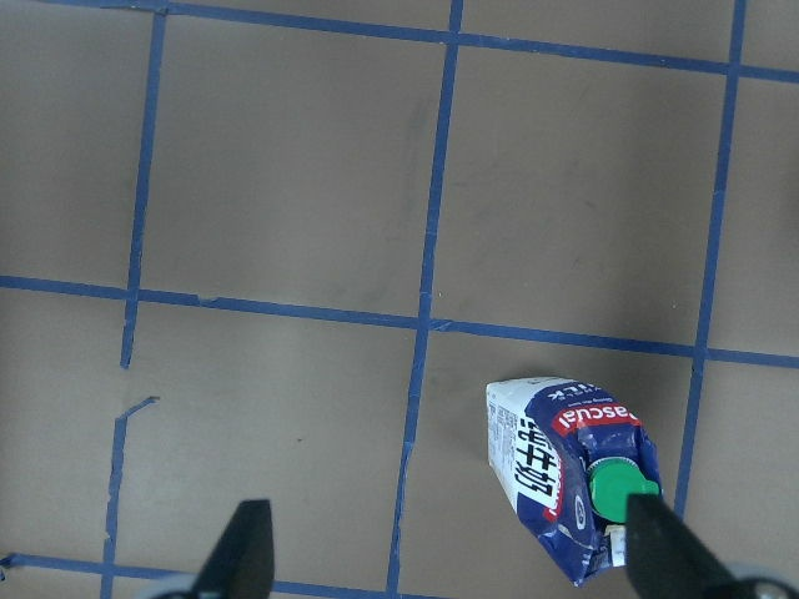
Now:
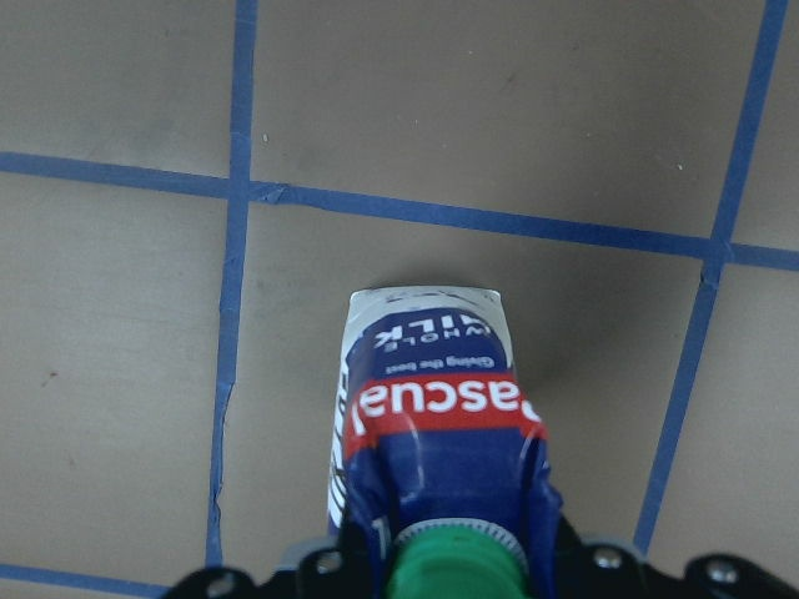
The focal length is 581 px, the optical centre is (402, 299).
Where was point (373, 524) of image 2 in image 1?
[580, 458]
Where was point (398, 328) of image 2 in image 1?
[559, 391]
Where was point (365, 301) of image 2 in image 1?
[506, 386]
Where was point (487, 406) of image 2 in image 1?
[615, 415]
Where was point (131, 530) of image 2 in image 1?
[340, 548]
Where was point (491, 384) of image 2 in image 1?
[615, 407]
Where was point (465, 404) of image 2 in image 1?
[606, 415]
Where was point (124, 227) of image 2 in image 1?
[353, 347]
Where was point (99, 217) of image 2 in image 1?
[339, 341]
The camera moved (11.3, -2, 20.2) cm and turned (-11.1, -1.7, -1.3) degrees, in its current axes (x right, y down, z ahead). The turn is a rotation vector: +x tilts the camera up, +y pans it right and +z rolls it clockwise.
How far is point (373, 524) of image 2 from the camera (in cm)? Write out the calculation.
Match in image 1: (580, 458)
Lens distortion: small
Corrected for the turn = (580, 458) rotated by (11.1, 1.7, 1.3) degrees = (590, 347)
Disparity in x = 590 − 373 = 217 px
Pixels from centre = 590 − 402 = 188 px
Depth = (focal length × move right − pixels from centre × move ahead) ÷ disparity = (581 × 11.3 − 188 × 20.2) ÷ 217 = (6565.3 − 3797.6) ÷ 217 = 2767.7 ÷ 217 = 12.8 cm
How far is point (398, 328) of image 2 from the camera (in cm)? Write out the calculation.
Match in image 1: (559, 391)
Lens distortion: small
Corrected for the turn = (559, 391) rotated by (11.1, 1.7, 1.3) degrees = (575, 282)
Disparity in x = 575 − 398 = 177 px
Pixels from centre = 575 − 402 = 173 px
Depth = (focal length × move right − pixels from centre × move ahead) ÷ disparity = (581 × 11.3 − 173 × 20.2) ÷ 177 = (6565.3 − 3494.6) ÷ 177 = 3070.7 ÷ 177 = 17.3 cm
